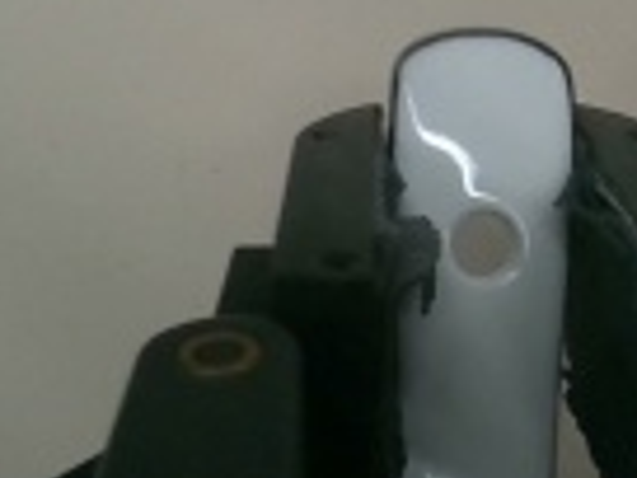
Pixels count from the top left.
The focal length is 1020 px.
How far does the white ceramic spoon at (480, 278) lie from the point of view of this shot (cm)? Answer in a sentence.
The distance from the camera to the white ceramic spoon at (480, 278) is 9.7 centimeters.

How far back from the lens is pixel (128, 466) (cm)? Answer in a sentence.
The camera sees pixel (128, 466) at a depth of 6.3 centimeters.

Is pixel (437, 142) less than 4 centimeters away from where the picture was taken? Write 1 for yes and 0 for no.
0

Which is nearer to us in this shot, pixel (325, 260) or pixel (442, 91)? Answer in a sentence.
Comparing pixel (325, 260) with pixel (442, 91), the nearer to the camera is pixel (325, 260).

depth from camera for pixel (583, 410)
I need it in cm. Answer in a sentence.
The camera is separated from pixel (583, 410) by 9.1 centimeters.

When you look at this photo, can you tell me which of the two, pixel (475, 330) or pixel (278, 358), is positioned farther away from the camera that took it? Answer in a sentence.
Of pixel (475, 330) and pixel (278, 358), the one farther from the camera is pixel (475, 330).

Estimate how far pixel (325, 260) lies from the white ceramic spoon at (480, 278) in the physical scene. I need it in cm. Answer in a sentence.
The distance from the white ceramic spoon at (480, 278) to pixel (325, 260) is 2.2 centimeters.

